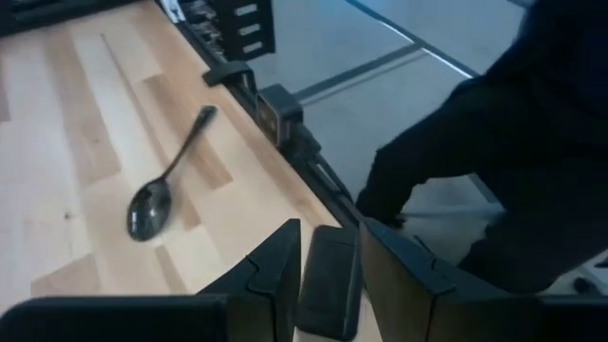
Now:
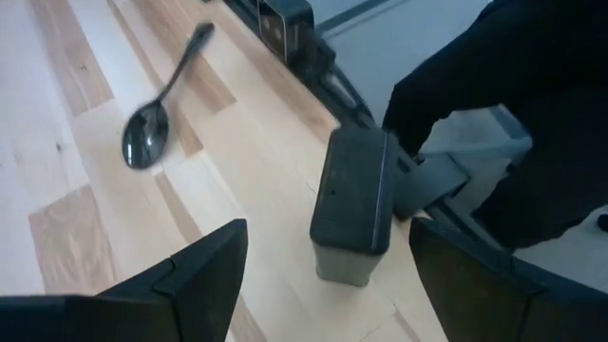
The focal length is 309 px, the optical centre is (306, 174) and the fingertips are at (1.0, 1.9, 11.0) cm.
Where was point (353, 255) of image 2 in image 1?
[328, 339]
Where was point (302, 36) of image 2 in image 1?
[293, 129]
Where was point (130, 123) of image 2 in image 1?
[136, 197]
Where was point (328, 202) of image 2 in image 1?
[309, 294]
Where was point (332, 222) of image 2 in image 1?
[311, 311]
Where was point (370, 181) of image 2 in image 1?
[344, 276]
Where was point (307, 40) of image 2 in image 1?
[297, 132]
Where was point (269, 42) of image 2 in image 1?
[264, 129]
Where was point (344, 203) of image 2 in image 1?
[322, 294]
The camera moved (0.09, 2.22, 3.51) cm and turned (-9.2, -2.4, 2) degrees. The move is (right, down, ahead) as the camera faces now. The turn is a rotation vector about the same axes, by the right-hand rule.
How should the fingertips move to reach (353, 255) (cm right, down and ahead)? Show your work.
In image 1: (328, 339)
Lens distortion: small, but the parallax is too slight for a reliable depth
Depth ~ 11.8 cm
Right of the camera = (x - centre x) * depth / focal length = (353 - 306) * 11.8 / 309 = 1.8 cm
Down from the camera = (y - centre y) * depth / focal length = (255 - 174) * 11.8 / 309 = 3.1 cm
From the fingertips = (right, down, depth) - fingertips = (1.8, 3.1, 11.8) - (1.0, 1.9, 11.0) = (0.8, 1.2, 0.8) cm
Between the fingers? maybe
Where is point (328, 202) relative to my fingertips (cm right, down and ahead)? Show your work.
In image 1: (309, 294)
Lens distortion: small
Without the rotation = (309, 294) rotated by (9.2, 2.4, -2) degrees = (325, 240)
Parallax in y = 240 - 202 = 38 px
Pixels from centre = 240 - 174 = 66 px
Depth = (focal length * move down - pixels from centre * move ahead) / parallax = (309 * 2.22 - 66 * 3.51) / 38 = (685.98 - 231.66) / 38 = 454.32 / 38 = 12.0 cm
Right of the camera = (x - centre x) * depth / focal length = (328 - 306) * 12.0 / 309 = 0.9 cm
Down from the camera = (y - centre y) * depth / focal length = (202 - 174) * 12.0 / 309 = 1.1 cm
From the fingertips = (right, down, depth) - fingertips = (0.9, 1.1, 12.0) - (1.0, 1.9, 11.0) = (-0.1, -0.8, 1.0) cm
Between the fingers? maybe
